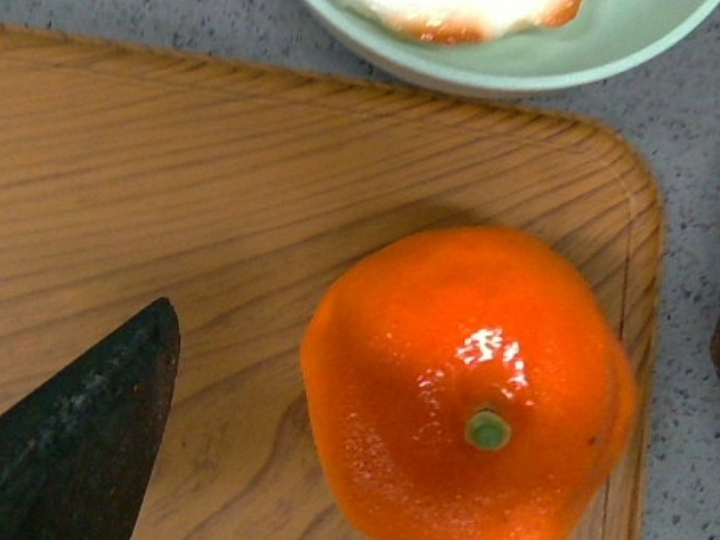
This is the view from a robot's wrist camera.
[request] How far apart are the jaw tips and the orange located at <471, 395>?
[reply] 26 mm
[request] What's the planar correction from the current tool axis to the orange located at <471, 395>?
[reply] 7 mm to the right / 24 mm down
